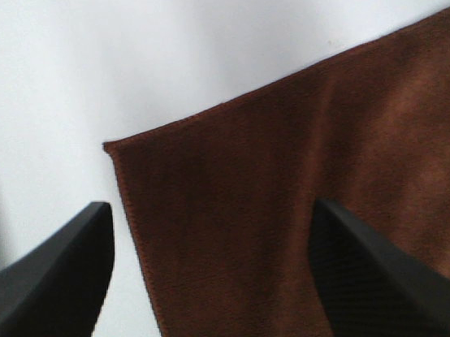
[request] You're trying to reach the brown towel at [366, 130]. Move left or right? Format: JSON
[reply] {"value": "right"}
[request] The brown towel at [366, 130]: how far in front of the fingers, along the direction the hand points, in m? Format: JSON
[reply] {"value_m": 0.105}
